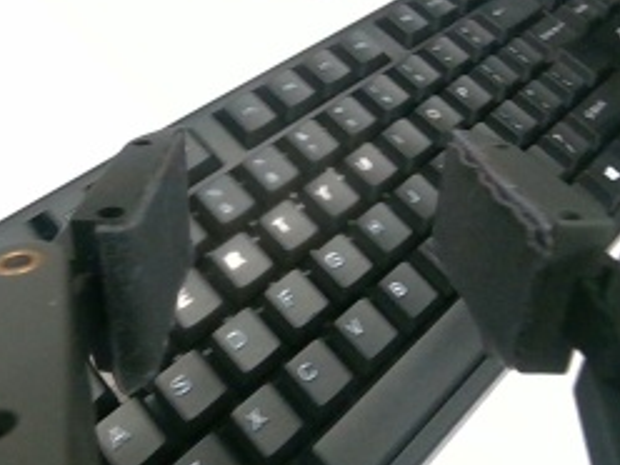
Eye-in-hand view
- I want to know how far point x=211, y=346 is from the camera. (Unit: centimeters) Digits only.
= 14.5
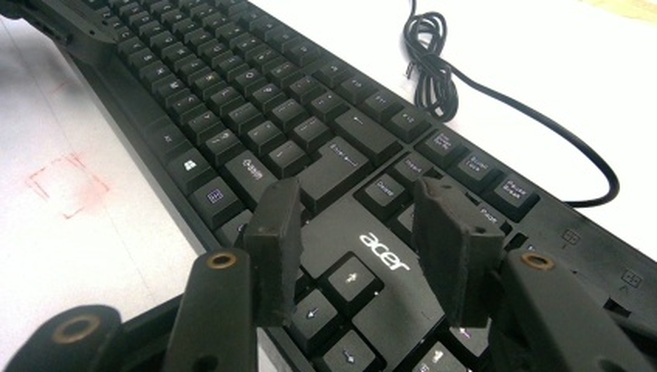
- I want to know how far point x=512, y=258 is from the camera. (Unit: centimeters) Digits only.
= 6.8
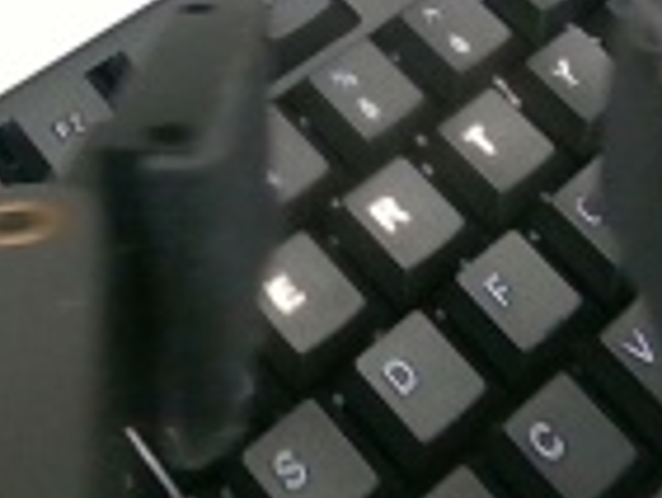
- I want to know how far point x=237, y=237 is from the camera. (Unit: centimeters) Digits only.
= 8.8
